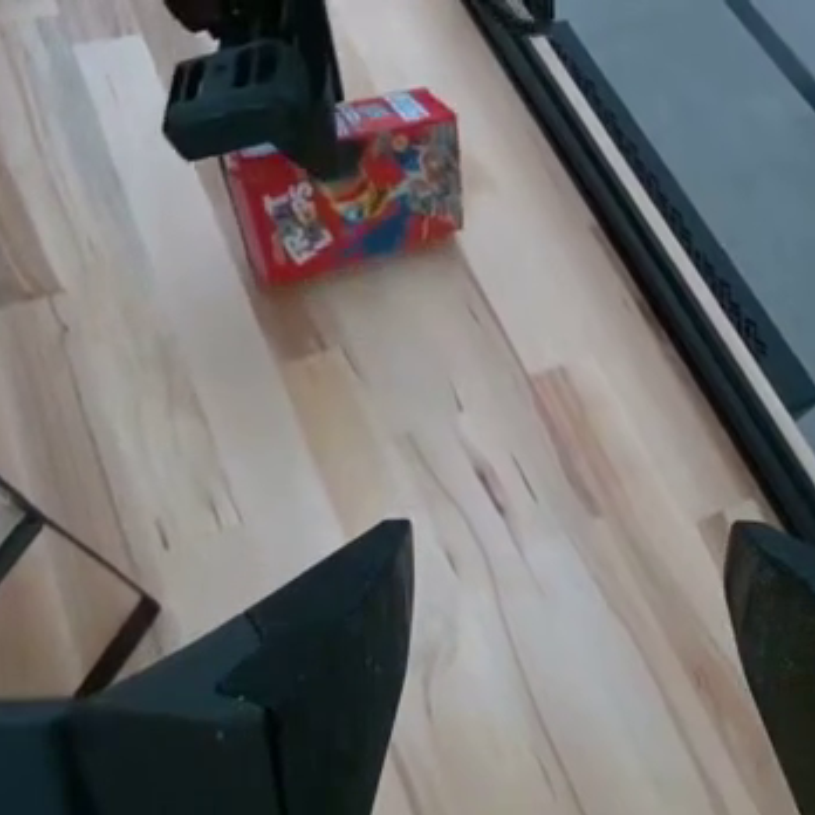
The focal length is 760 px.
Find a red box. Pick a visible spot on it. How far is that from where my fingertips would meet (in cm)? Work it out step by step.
Where the fingertips would meet: at (579, 558), depth ≈ 10.9 cm
Red box: at (319, 225), depth ≈ 42.5 cm
Ahead = object depth − fingertip depth = 42.5 − 10.9 = 31.6 cm
Right of the fingertips ≈ -11.5 cm
Down from the fingertips ≈ -13.2 cm
Straight-line distance = √(ahead² + right² + down²) = √(31.6² + (-11.5)² + (-13.2)²) = 36.1 cm
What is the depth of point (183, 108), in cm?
29.2
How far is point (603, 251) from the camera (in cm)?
49.7
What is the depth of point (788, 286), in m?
1.665
